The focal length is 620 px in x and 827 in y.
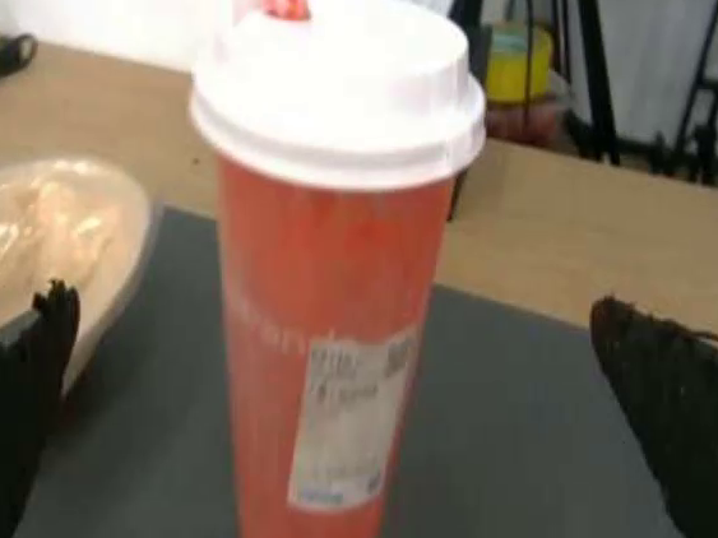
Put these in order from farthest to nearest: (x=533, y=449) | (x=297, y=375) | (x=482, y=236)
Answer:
1. (x=482, y=236)
2. (x=533, y=449)
3. (x=297, y=375)

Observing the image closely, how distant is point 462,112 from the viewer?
0.587 feet

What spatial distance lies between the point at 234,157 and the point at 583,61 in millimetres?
2562

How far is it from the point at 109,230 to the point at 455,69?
0.853 feet

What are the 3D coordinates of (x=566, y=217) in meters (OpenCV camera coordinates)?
(0.172, -0.032, 0.544)

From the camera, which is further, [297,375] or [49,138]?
[49,138]

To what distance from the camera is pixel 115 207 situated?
368mm

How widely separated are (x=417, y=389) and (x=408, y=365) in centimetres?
17.3

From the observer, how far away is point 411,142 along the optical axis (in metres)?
0.165

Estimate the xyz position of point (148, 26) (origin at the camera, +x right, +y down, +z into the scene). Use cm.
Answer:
(-24.8, -21.4, 71.1)

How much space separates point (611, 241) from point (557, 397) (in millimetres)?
174

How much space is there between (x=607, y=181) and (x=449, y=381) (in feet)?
0.965

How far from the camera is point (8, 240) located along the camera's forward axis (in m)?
0.362

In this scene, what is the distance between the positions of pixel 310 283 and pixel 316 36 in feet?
0.177

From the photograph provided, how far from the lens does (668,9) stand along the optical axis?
251.0cm

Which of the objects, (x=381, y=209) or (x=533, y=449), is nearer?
(x=381, y=209)

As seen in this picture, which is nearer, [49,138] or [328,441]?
[328,441]

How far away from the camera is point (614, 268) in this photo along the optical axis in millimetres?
495

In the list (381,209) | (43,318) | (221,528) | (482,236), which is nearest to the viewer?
(43,318)

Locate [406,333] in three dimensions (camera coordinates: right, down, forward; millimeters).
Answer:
(14, 15, 198)

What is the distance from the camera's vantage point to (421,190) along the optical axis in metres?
0.174

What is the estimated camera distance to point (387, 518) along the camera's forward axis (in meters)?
0.312

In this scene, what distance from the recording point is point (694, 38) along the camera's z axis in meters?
2.520
